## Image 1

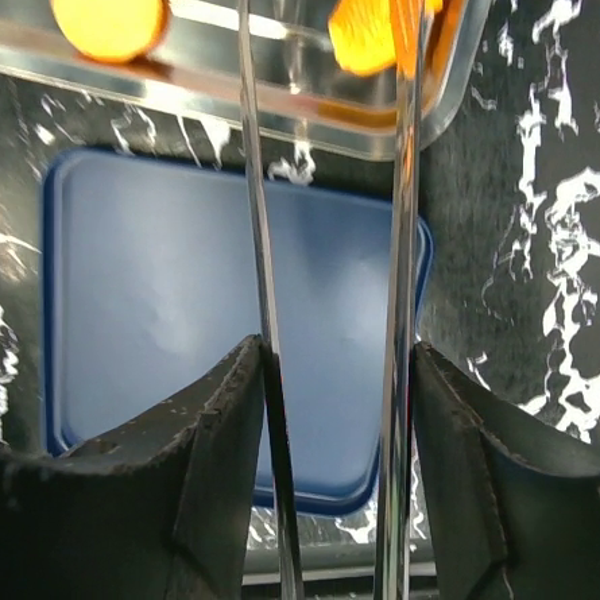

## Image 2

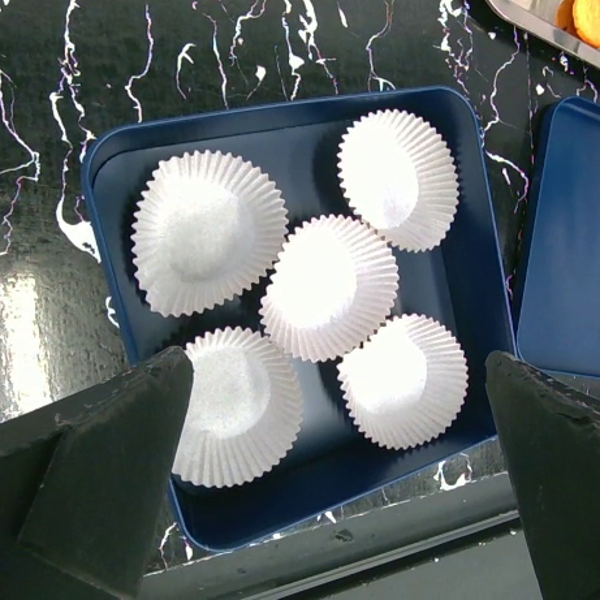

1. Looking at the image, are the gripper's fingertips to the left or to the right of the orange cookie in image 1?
right
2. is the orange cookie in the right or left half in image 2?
right
